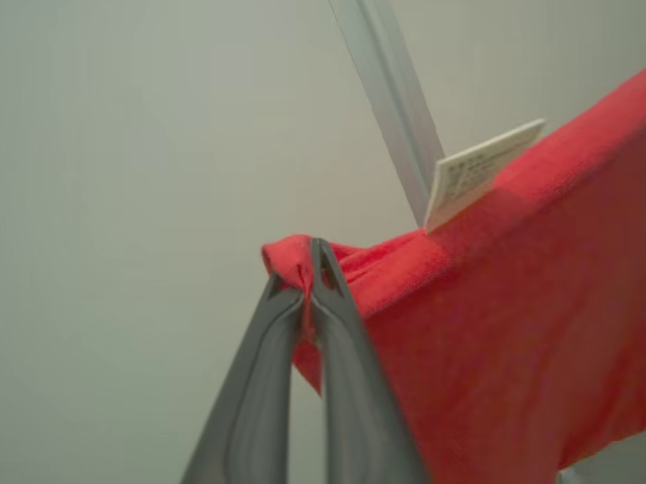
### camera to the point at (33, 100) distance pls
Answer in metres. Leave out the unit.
0.329

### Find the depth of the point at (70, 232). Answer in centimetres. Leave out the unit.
35.6

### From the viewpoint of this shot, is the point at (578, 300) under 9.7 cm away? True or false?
false

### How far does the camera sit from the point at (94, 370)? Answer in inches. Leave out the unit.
15.1

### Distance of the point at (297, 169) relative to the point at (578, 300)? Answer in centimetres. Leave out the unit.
30.9

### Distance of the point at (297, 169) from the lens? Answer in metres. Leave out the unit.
0.408

